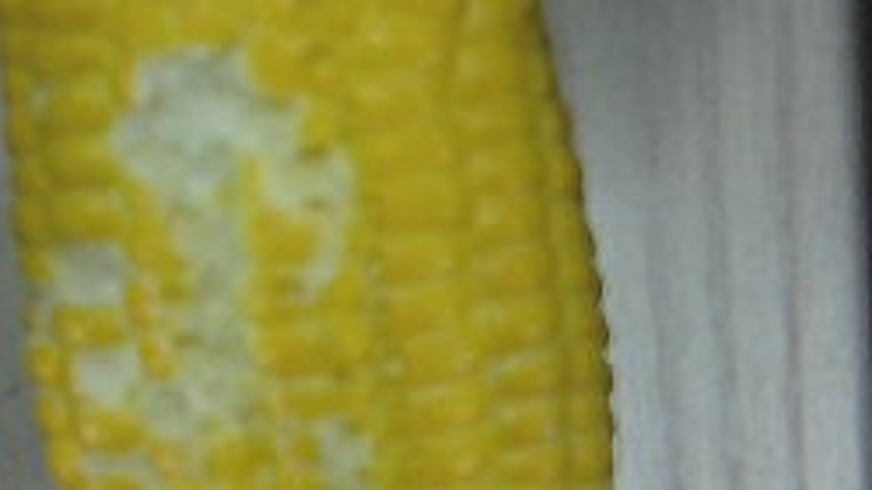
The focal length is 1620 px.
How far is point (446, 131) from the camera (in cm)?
11.8
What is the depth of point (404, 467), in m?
0.118
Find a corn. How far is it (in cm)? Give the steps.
Position in the image: (309, 257)
Endpoints: (20, 192), (564, 135)
Size in the image = sqrt((564 - 20)**2 + (192 - 135)**2) = 547 px
Physical size ~ 4.1 cm
Depth = focal length * physical size / size in the image = 1620 * 4.1 / 547 = 12.1 cm
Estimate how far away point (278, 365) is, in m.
0.116
